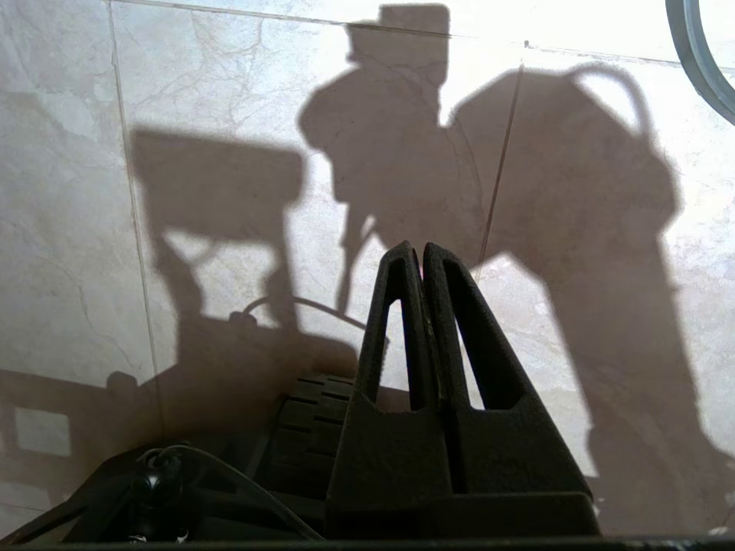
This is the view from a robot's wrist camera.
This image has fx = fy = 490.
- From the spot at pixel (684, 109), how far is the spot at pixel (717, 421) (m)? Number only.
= 0.286
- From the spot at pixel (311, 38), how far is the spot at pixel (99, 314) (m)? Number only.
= 0.341
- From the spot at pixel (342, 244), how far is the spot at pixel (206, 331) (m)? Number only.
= 0.171
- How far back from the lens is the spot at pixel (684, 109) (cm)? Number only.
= 33.2
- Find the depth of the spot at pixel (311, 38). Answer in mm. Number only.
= 352
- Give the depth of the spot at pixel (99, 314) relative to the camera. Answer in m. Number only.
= 0.496
